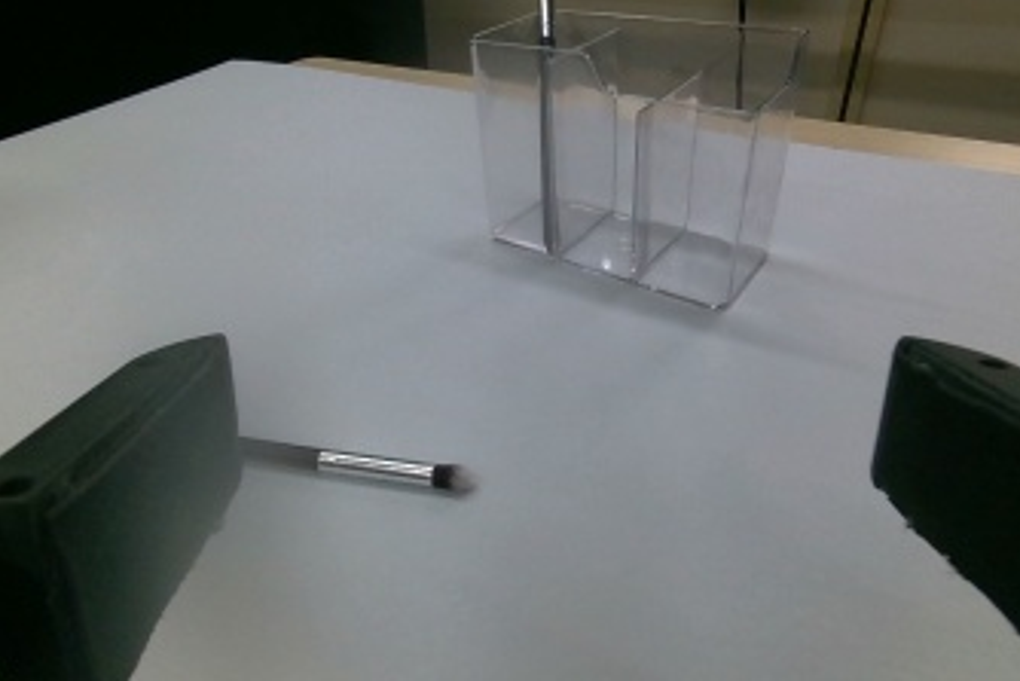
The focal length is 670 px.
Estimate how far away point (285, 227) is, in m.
0.374
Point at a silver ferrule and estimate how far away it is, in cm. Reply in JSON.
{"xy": [340, 462], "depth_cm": 22.4}
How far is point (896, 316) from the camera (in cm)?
26.7
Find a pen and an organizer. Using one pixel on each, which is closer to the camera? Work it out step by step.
Pen: pixel (447, 477), depth ≈ 21.3 cm
Organizer: pixel (667, 200), depth ≈ 26.6 cm
Compare the depths: 21.3 < 26.6
Closer to the camera: pen
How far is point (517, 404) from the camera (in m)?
0.244
